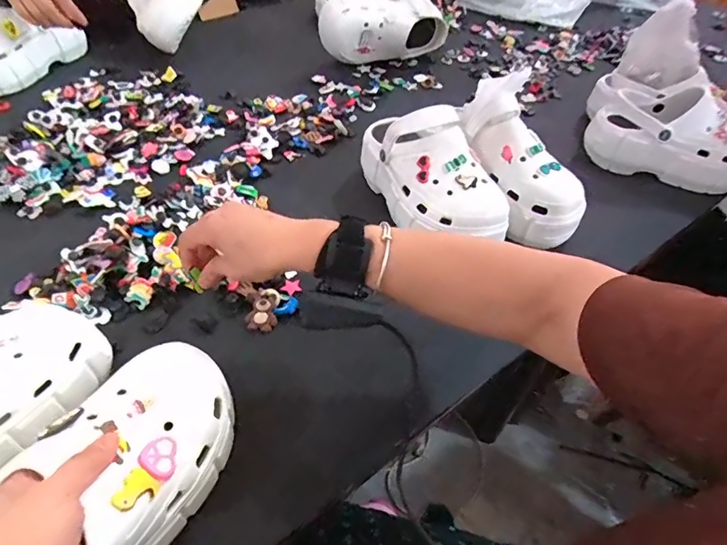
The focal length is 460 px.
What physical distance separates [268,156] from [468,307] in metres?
0.430

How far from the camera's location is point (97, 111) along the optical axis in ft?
2.392

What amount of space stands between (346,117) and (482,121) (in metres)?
0.278

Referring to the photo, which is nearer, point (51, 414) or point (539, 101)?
point (51, 414)

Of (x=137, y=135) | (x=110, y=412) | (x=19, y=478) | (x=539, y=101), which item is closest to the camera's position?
(x=19, y=478)

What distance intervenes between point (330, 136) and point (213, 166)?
18.9 cm

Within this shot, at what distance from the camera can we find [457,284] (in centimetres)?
38.1

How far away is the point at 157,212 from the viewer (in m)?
0.567

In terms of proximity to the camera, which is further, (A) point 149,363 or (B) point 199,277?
(B) point 199,277

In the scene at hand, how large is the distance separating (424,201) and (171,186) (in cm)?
34.1

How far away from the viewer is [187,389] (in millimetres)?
362

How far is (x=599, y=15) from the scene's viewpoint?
1.193 meters

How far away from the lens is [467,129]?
594mm

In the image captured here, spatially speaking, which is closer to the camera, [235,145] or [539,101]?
[235,145]

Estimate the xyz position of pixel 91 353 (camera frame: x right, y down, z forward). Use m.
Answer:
(-0.248, 0.074, 0.416)

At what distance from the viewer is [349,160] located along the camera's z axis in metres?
0.692

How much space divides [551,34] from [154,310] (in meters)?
1.088

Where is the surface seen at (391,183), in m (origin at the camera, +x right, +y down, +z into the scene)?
(0.036, -0.115, 0.586)

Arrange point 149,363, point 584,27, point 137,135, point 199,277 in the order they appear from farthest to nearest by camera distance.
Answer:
point 584,27
point 137,135
point 199,277
point 149,363

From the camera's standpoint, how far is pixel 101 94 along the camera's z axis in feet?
2.505

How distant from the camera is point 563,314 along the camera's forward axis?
0.357 meters

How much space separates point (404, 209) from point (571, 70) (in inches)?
25.81

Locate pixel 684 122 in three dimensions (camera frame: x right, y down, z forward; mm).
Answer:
(471, -220, 668)
